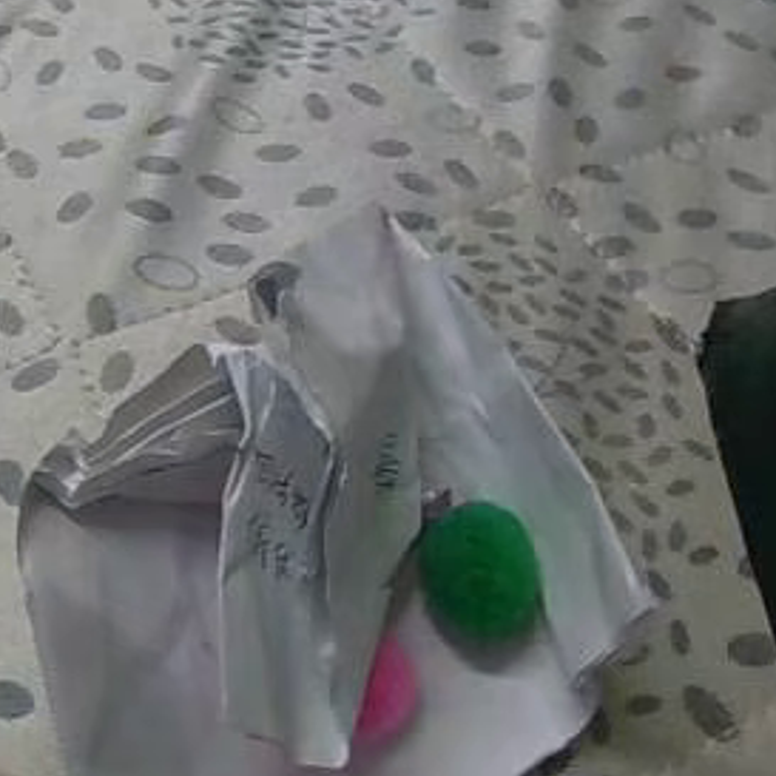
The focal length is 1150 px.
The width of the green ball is 1.7 cm.
